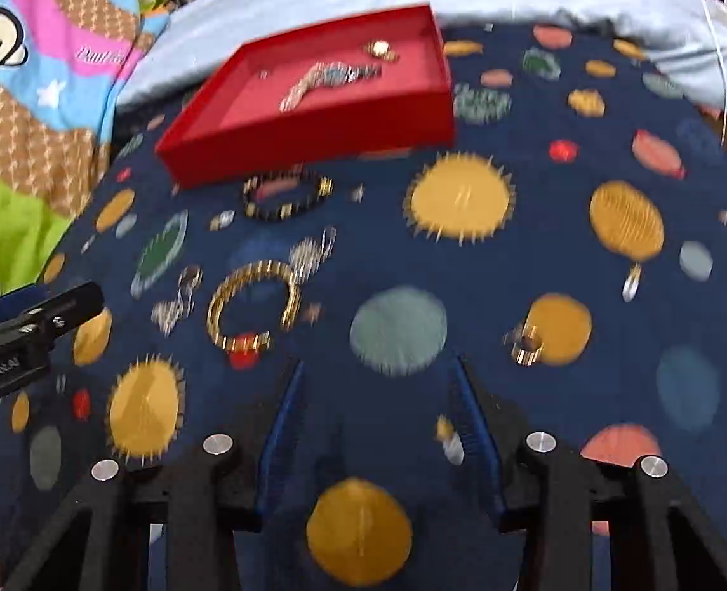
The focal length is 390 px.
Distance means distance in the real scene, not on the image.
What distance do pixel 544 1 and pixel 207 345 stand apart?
523 mm

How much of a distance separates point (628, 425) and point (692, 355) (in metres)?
0.055

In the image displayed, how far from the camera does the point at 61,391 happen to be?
0.227 metres

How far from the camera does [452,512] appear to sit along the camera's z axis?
14.4cm

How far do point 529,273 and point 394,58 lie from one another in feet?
0.999

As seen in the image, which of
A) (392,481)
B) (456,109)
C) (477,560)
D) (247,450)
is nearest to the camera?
(247,450)

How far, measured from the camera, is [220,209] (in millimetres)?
287

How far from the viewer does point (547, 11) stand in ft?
1.119

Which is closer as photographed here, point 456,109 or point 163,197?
point 456,109

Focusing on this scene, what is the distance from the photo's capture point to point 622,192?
209 millimetres

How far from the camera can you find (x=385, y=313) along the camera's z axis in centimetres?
20.6

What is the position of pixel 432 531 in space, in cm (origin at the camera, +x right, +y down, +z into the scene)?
(2.8, 9.9, 14.2)

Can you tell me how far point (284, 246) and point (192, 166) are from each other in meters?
0.125

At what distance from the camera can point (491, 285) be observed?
19.9 centimetres

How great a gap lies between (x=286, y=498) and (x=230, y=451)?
0.356 feet

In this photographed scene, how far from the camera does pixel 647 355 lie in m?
0.155

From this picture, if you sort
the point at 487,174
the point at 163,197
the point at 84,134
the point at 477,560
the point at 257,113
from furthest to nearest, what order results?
1. the point at 84,134
2. the point at 257,113
3. the point at 163,197
4. the point at 487,174
5. the point at 477,560

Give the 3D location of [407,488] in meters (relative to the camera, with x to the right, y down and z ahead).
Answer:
(0.018, 0.084, 0.155)

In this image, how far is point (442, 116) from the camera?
243mm

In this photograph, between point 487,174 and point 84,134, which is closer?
point 487,174

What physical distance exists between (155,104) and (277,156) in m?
0.372

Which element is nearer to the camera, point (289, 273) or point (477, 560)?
point (477, 560)

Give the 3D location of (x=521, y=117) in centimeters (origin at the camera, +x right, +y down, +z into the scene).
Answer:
(12.4, -13.9, 26.9)
